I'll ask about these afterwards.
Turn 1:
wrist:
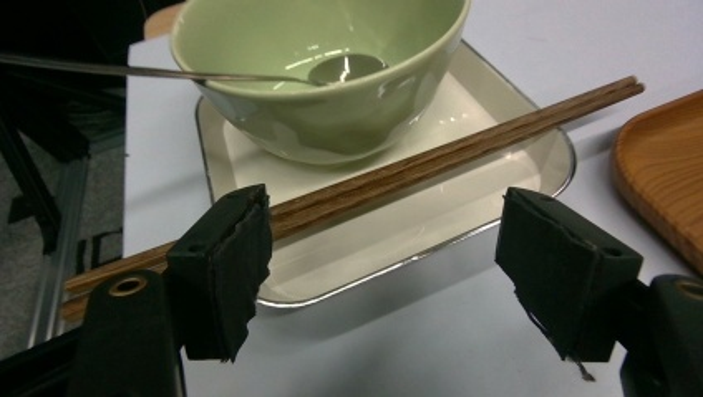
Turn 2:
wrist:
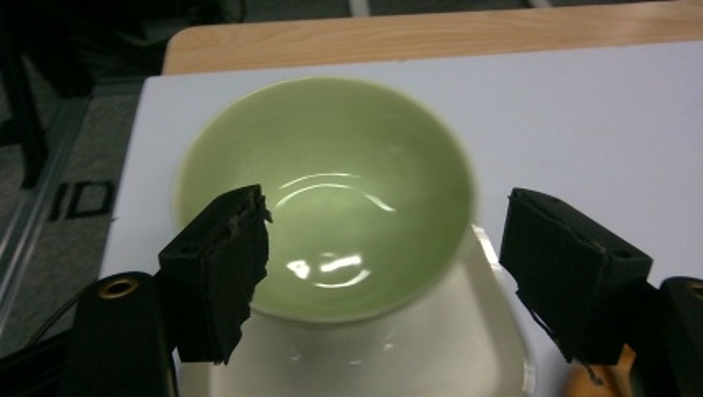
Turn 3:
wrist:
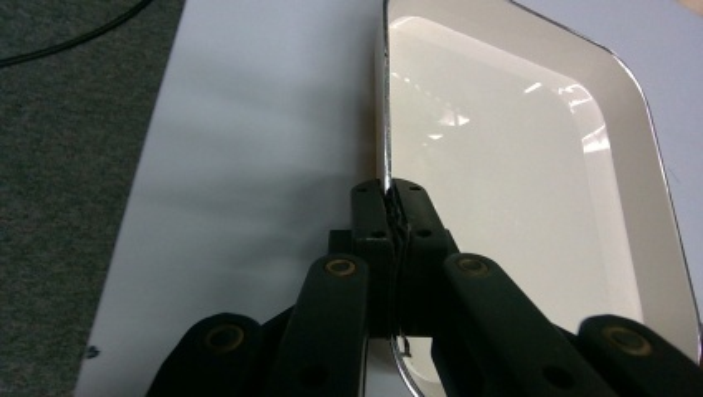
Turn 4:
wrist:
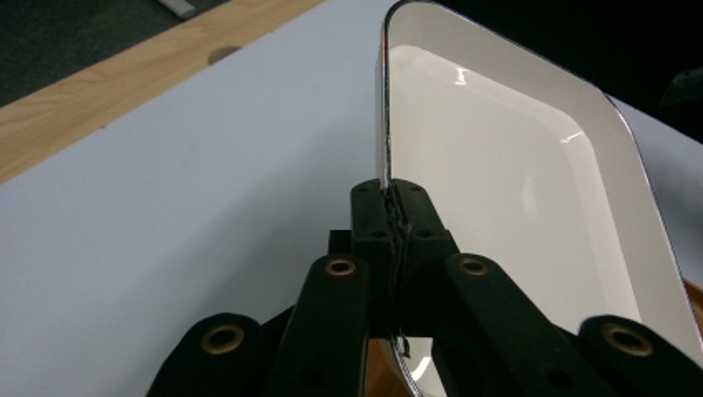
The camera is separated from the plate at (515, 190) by 17.4 centimetres.
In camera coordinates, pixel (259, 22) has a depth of 42.8 centimetres.
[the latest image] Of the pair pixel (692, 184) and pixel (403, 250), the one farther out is pixel (692, 184).
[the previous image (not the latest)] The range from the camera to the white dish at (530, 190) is 15.3 centimetres.
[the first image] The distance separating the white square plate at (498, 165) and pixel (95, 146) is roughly 134.9 centimetres.
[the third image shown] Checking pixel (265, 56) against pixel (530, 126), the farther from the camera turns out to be pixel (530, 126).
